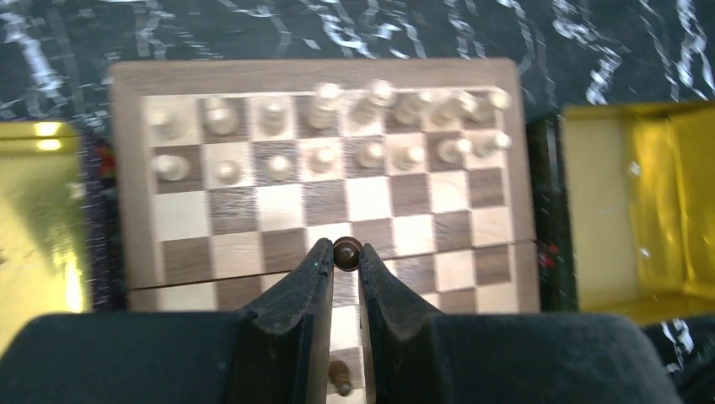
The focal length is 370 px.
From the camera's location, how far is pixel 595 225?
32.0 cm

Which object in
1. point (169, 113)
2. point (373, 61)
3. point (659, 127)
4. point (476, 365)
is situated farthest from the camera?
point (659, 127)

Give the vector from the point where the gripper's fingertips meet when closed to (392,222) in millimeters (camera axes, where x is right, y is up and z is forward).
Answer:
(32, 6, 109)

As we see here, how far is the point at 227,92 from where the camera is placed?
0.780 feet

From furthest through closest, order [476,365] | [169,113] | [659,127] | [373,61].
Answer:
[659,127] → [373,61] → [169,113] → [476,365]

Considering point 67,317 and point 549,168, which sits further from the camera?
point 549,168

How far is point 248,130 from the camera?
0.240 m

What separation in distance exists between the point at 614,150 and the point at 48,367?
40.0 cm

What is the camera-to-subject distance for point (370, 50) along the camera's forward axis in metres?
0.284

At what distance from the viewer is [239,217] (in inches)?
9.36

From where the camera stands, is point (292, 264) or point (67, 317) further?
point (292, 264)

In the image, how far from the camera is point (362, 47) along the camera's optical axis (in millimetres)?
283

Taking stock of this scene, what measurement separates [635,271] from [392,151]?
0.850 ft

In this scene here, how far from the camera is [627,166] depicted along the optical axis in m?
0.328

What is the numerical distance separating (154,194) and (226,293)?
0.254ft

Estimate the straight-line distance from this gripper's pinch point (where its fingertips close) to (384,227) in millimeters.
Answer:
111

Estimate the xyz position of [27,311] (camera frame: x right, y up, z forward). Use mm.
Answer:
(-206, -68, 230)

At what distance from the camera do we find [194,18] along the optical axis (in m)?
0.258

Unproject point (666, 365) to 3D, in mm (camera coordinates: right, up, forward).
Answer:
(297, -151, 339)

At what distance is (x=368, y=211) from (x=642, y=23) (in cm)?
32.5

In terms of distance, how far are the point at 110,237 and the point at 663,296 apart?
1.485 feet

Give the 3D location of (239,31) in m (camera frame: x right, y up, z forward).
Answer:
(-0.081, 0.127, 0.264)

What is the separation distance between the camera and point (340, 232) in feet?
0.824

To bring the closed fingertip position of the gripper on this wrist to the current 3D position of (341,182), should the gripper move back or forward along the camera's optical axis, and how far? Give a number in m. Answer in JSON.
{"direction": "forward", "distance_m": 0.102}

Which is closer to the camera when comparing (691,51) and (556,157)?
(556,157)

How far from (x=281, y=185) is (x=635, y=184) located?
0.319m

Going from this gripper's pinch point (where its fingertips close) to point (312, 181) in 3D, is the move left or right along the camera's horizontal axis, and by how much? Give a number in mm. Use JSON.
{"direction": "left", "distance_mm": 24}
